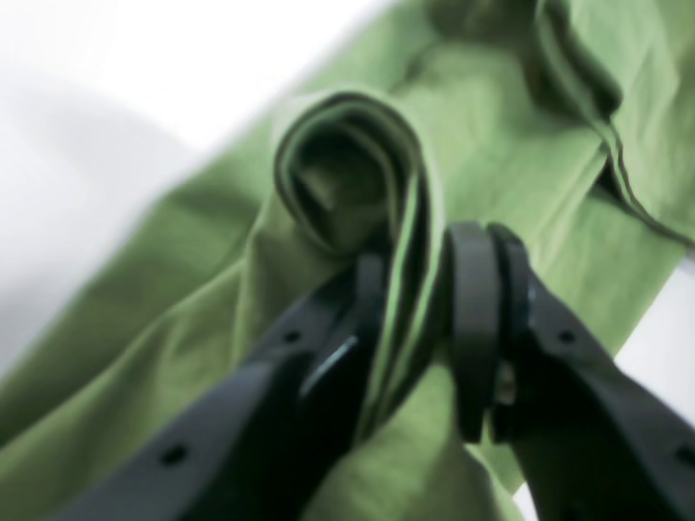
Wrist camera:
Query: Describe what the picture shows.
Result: A close-up shows black gripper fingers around a fold of green fabric, with more of the fabric spread over a white surface.
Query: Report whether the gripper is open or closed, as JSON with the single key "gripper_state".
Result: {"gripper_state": "closed"}
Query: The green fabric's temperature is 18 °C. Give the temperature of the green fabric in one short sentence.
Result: The green fabric's temperature is 18 °C.
Query: which one is more distant the spot at pixel (493, 354) or the spot at pixel (343, 26)
Result: the spot at pixel (343, 26)
Query: Is it the spot at pixel (665, 225) or the spot at pixel (544, 473) that's closer to the camera?
Result: the spot at pixel (544, 473)
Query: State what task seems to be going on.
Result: The gripper seems to be picking up or folding a green cloth.
Query: Next: the spot at pixel (142, 159) or the point at (354, 170), which is closer to the camera?
Result: the point at (354, 170)
Query: If you measured from the camera, how much farther would the spot at pixel (678, 210) be than the spot at pixel (165, 159)?
Result: around 4.1cm
